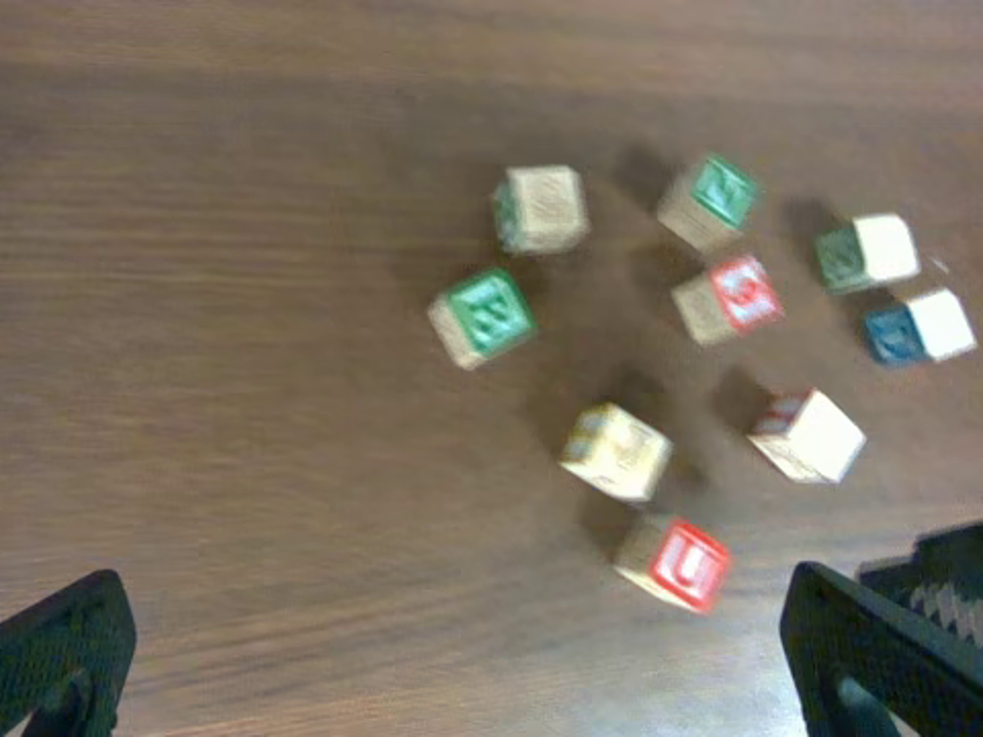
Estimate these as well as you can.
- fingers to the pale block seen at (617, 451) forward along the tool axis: 17.3 centimeters.
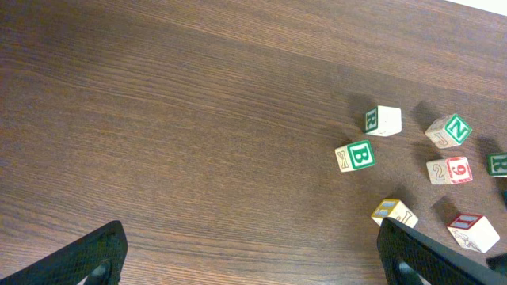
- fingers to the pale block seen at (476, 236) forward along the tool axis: 14.8 centimeters.
